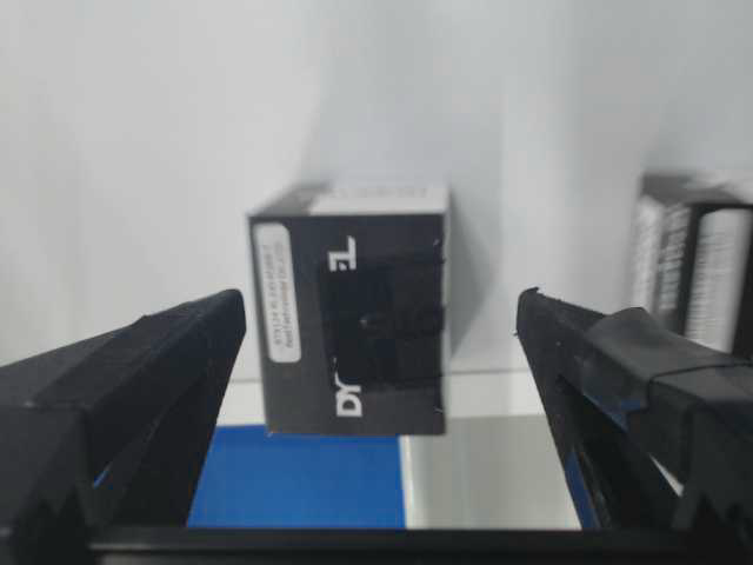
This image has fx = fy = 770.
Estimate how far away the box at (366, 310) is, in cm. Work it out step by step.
Physical size: about 4.7 cm
Edges: (257, 310), (444, 310)
Size in pixels = 444 - 257 = 187 px
Depth = focal length * physical size / size in pixels = 770 * 4.7 / 187 = 19.4 cm
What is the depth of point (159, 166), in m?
0.240
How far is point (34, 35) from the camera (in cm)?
23.3
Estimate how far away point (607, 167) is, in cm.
22.6
